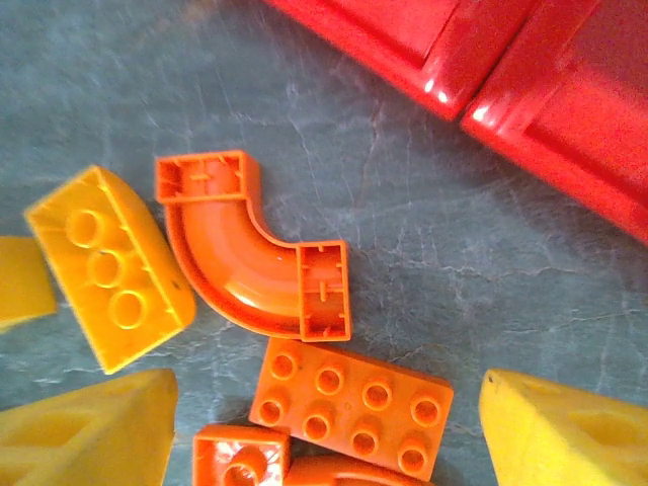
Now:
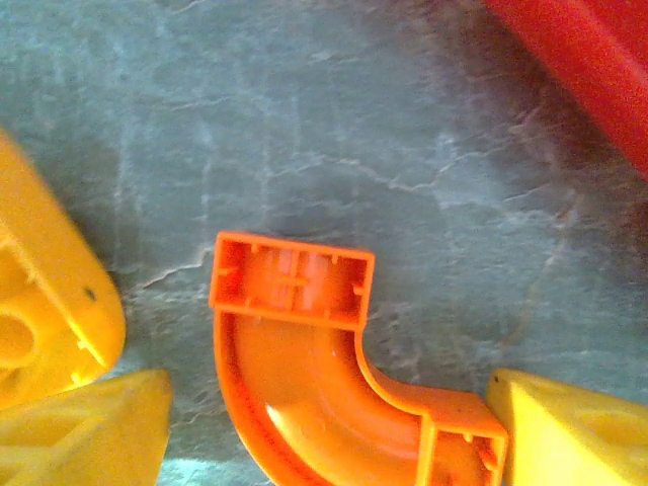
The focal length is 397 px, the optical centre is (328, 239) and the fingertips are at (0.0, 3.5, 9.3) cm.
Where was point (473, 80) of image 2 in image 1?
[301, 50]
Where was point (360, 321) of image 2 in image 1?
[241, 195]
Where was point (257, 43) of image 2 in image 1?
[172, 58]
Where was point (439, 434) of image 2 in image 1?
[304, 251]
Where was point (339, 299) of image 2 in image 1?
[230, 183]
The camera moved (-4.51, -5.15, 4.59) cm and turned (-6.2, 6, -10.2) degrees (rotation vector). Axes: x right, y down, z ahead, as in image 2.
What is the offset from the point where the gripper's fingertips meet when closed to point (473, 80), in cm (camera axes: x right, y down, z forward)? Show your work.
Match in image 1: (301, 50)
Lens distortion: small
With the camera's turn undone = (301, 50) rotated by (6.2, -6, 10.2) degrees = (297, -13)
Parallax in x = 297 - 473 = -176 px
Pixels from centre = 297 - 328 = -31 px
Depth = (focal length * move right - pixels from centre * move ahead) / parallax = (397 * (-4.51) - (-31) * 4.59) / (-176) = (-1790.47 - (-142.29)) / (-176) = -1648.18 / (-176) = 9.4 cm
Right of the camera = (x - centre x) * depth / focal length = (473 - 328) * 9.4 / 397 = 3.4 cm
Down from the camera = (y - centre y) * depth / focal length = (80 - 239) * 9.4 / 397 = -3.8 cm
Offset = (right, down, depth) - fingertips = (3.4, -3.8, 9.4) - (0.0, 3.5, 9.3) = (3.4, -7.3, 0.1) cm
Between the fingers? no
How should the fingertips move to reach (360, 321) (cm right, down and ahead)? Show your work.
Match in image 1: (241, 195)
Lens distortion: small
With the camera's turn undone = (241, 195) rotated by (6.2, -6, 10.2) degrees = (208, 130)
Parallax in y = 130 - 321 = -191 px
Pixels from centre = 130 - 239 = -109 px
Depth = (focal length * move down - pixels from centre * move ahead) / parallax = (397 * (-5.15) - (-109) * 4.59) / (-191) = (-2044.55 - (-500.31)) / (-191) = -1544.24 / (-191) = 8.1 cm
Right of the camera = (x - centre x) * depth / focal length = (360 - 328) * 8.1 / 397 = 0.7 cm
Down from the camera = (y - centre y) * depth / focal length = (321 - 239) * 8.1 / 397 = 1.7 cm
Offset = (right, down, depth) - fingertips = (0.7, 1.7, 8.1) - (0.0, 3.5, 9.3) = (0.7, -1.8, -1.2) cm
Between the fingers? no
